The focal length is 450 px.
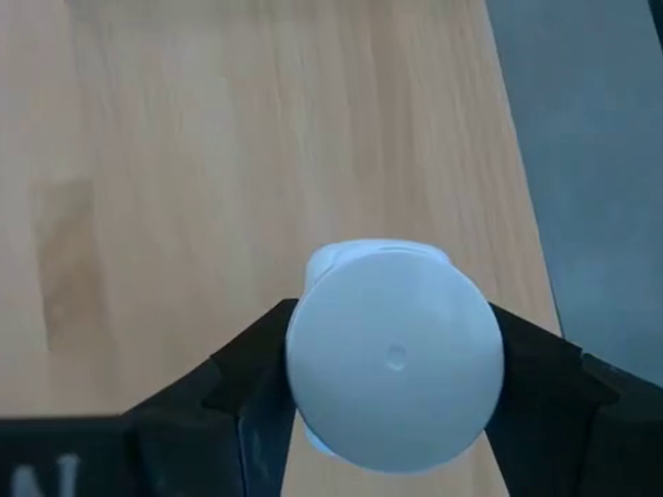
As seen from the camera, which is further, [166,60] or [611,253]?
[611,253]

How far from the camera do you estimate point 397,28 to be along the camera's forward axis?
210 millimetres

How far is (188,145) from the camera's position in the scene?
0.193 meters

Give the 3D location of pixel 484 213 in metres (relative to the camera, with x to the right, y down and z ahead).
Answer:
(0.071, -0.016, 0.205)

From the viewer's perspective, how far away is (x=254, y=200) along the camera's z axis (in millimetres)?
194

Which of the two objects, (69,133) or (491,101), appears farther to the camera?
(69,133)

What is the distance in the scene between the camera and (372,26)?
0.209 meters

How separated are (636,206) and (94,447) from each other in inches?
61.60

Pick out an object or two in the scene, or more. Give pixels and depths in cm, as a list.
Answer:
- white-capped bottle (391, 355): 7.7 cm

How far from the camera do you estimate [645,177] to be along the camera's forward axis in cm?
130.8

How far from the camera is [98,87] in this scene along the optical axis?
0.190 meters

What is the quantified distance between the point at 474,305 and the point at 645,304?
147.5cm

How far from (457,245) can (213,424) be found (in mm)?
165

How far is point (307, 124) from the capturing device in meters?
0.200

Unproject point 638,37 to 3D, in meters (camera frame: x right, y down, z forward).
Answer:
(0.970, -0.665, 1.368)

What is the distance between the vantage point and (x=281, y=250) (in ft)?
0.631

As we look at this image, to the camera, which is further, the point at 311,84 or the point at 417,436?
the point at 311,84

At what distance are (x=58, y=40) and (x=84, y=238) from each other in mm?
154
